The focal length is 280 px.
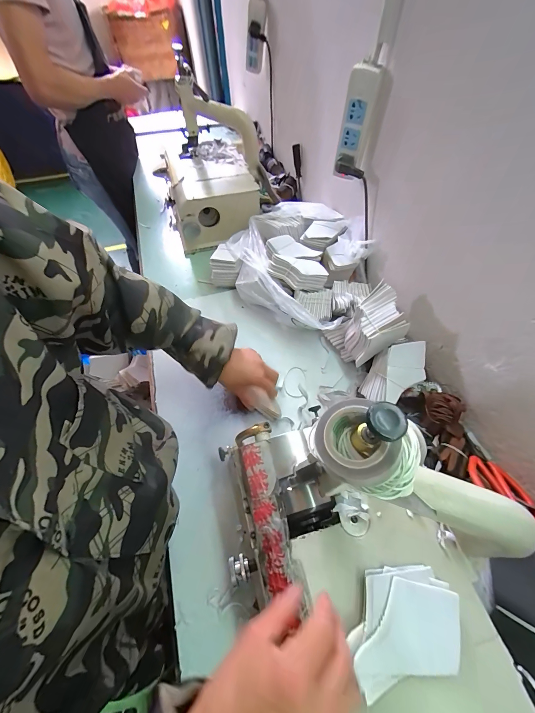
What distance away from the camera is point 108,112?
0.908m

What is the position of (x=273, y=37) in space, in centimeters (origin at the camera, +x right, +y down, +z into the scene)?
(1.5, -88.6, 77.3)

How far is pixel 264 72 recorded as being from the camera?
0.918 m

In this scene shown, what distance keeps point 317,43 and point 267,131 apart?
50.4cm

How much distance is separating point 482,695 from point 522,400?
0.330 m

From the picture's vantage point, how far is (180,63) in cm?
68.4

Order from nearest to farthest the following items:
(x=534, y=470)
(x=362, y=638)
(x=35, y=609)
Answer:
(x=35, y=609) → (x=362, y=638) → (x=534, y=470)

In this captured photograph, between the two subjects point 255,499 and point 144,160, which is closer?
point 255,499

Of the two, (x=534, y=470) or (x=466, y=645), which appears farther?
(x=534, y=470)

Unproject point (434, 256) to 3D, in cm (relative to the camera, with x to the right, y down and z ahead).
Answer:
(37.3, -22.2, 61.8)

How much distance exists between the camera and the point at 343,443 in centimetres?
19.8

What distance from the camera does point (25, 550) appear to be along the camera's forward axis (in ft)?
0.672

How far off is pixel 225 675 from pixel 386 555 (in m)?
0.201

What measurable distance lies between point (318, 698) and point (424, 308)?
20.26 inches

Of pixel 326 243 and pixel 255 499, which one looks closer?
pixel 255 499

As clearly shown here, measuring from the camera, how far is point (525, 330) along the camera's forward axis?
36.5cm

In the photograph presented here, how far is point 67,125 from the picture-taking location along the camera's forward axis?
0.873m

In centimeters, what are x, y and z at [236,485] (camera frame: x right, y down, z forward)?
(-5.4, 22.2, 47.5)

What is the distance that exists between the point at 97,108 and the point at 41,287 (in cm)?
100.1

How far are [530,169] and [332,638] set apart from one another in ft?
2.054

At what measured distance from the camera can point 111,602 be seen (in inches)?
10.71

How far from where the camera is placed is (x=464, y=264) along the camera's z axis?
0.627m

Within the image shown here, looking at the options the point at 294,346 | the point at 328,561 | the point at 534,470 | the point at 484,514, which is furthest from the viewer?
the point at 294,346
